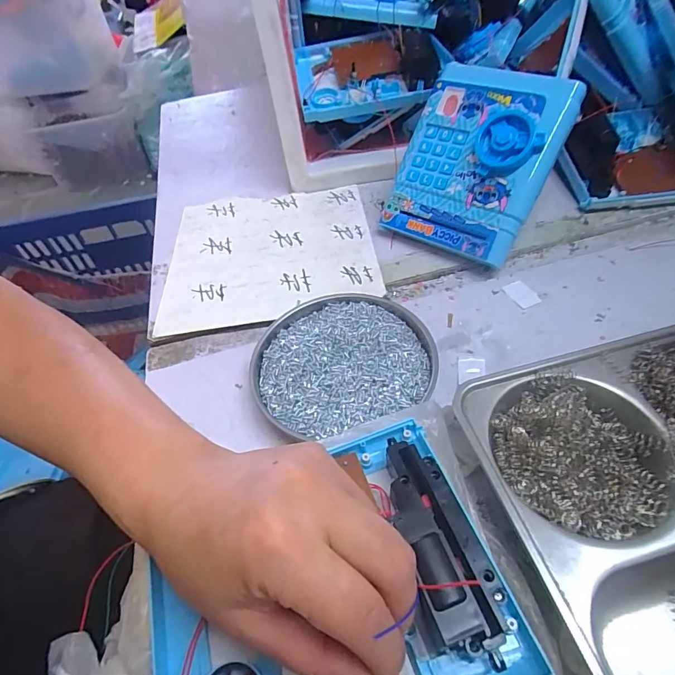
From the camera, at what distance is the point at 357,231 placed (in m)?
0.452

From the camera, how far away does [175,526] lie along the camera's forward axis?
0.582 ft

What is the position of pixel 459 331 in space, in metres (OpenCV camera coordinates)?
(0.103, -0.005, 0.359)

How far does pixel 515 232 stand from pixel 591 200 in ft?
0.385

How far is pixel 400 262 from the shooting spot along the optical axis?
1.355ft

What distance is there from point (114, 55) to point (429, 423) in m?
2.625

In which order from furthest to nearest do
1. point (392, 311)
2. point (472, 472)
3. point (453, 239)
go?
point (453, 239) → point (392, 311) → point (472, 472)

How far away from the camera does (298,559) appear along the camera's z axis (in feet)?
0.492

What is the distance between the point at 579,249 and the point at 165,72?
2054 millimetres

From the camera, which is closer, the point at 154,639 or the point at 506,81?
the point at 154,639

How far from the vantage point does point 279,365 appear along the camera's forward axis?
32.8 centimetres

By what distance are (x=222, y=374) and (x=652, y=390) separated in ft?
0.993

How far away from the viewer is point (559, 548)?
0.210 metres

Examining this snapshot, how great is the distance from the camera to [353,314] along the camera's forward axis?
1.160ft

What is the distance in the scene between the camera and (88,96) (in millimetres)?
1975

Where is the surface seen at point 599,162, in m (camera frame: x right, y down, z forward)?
(0.266, -0.178, 0.434)

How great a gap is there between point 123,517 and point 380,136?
1.593ft

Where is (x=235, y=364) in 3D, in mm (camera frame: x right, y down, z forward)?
(-86, 23, 359)

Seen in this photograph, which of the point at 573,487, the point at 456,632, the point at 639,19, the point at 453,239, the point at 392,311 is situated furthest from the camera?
the point at 639,19

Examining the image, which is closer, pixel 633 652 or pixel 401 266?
pixel 633 652

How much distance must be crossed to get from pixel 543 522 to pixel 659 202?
376mm

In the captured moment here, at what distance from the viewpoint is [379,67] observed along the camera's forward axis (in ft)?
1.631

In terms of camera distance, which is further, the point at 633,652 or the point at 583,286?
the point at 583,286
